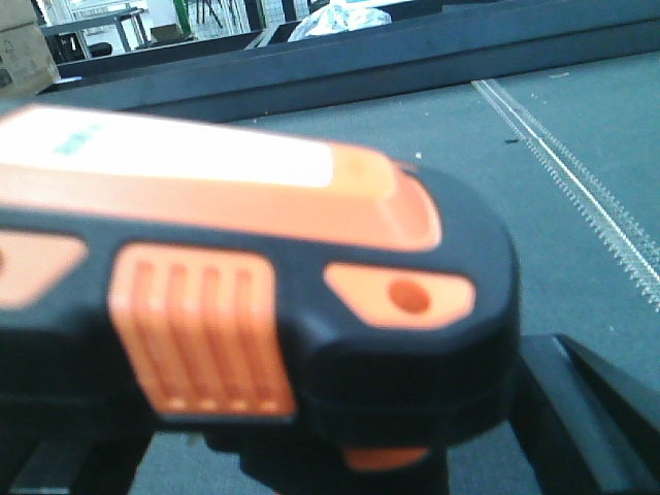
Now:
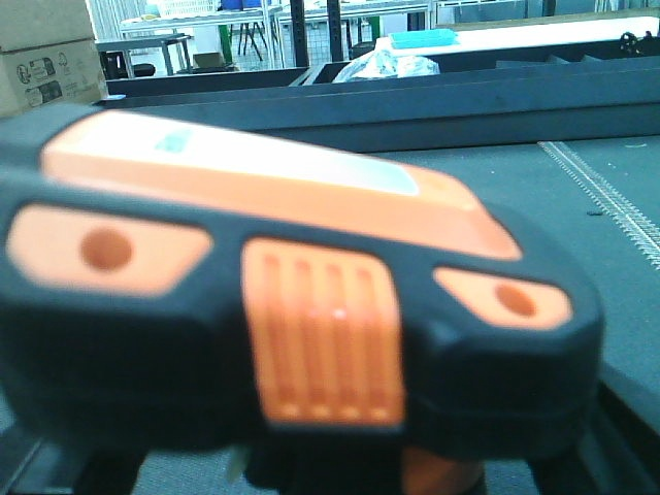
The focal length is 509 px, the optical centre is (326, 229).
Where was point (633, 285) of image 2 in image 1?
[535, 198]
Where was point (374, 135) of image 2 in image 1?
[317, 90]
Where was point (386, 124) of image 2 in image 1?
[327, 78]
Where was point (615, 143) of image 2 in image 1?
[540, 75]
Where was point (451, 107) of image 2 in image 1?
[386, 56]
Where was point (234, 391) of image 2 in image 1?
on the gripper
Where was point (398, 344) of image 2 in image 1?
moved
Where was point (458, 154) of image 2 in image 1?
[397, 100]
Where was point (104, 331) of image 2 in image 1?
out of view
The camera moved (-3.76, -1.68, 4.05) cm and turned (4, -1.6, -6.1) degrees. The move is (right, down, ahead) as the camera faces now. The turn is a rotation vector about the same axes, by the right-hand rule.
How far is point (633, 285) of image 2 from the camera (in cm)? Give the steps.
In image 1: (535, 198)
Lens distortion: small
Without the rotation = (535, 198) rotated by (-4, 1.6, 6.1) degrees = (552, 257)
Shift in x = 552 - 633 = -81 px
Pixels from centre = 552 - 326 = 226 px
Depth = (focal length * move right - pixels from centre * move ahead) / shift = (509 * (-3.76) - 226 * 4.05) / (-81) = (-1913.84 - 915.3) / (-81) = -2829.14 / (-81) = 34.9 cm
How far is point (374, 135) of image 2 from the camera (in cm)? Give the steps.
In image 1: (317, 90)
Lens distortion: small
Without the rotation = (317, 90) rotated by (-4, 1.6, 6.1) degrees = (344, 128)
Shift in x = 344 - 374 = -30 px
Pixels from centre = 344 - 326 = 18 px
Depth = (focal length * move right - pixels from centre * move ahead) / shift = (509 * (-3.76) - 18 * 4.05) / (-30) = (-1913.84 - 72.9) / (-30) = -1986.74 / (-30) = 66.2 cm
